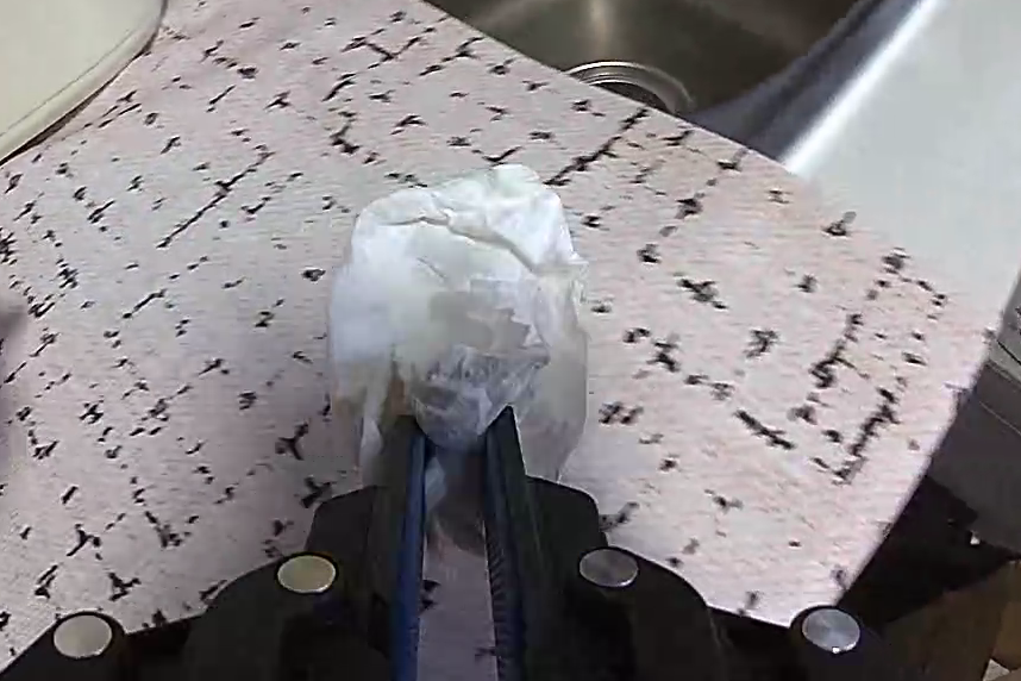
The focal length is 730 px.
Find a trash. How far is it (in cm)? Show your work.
Pixel: (462, 279)
Opposite edges: (331, 324), (579, 320)
Size in pixels = sqrt((579 - 331)**2 + (324 - 320)**2) = 248 px
Actual size ~ 4.7 cm
Distance from the camera = focal length * actual size / size in pixels = 730 * 4.7 / 248 = 13.8 cm
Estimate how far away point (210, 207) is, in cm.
26.5
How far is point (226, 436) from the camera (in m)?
0.203
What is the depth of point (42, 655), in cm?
6.0
